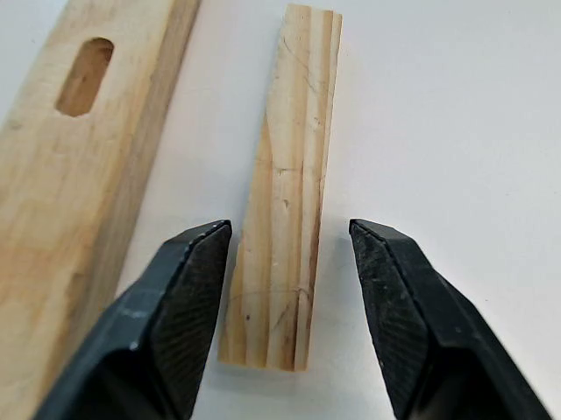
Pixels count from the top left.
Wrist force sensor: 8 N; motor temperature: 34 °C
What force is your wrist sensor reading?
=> 8 N
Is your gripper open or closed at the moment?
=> It's open.
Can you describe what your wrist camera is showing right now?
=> I see two pieces of light-coloured wood on a plain white surface. One is a thin strip lying between my two black gripper fingers, and the other is a thicker piece with a rounded slot, running along the left side.
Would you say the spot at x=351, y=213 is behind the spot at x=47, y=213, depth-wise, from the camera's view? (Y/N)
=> Y.
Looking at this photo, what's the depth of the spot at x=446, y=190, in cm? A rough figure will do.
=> 11 centimeters.
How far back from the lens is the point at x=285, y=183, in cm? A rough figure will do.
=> 10 centimeters.
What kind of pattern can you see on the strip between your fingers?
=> It has wood grain running lengthwise in lighter and darker bands.
